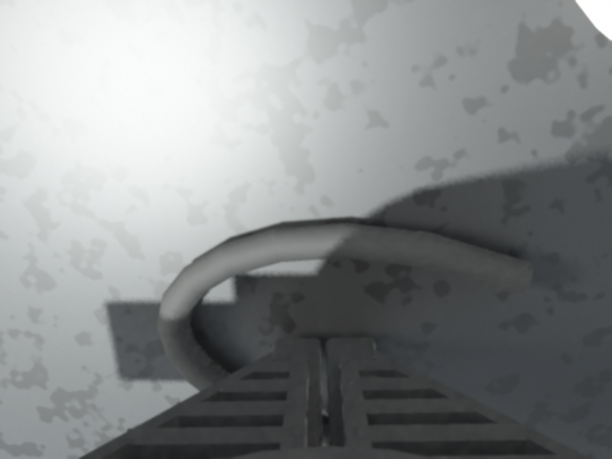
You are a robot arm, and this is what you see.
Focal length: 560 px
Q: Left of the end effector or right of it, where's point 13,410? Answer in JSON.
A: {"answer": "left"}
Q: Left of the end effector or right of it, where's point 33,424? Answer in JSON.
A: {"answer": "left"}
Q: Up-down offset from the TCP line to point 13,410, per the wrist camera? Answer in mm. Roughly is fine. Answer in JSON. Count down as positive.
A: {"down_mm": 18}
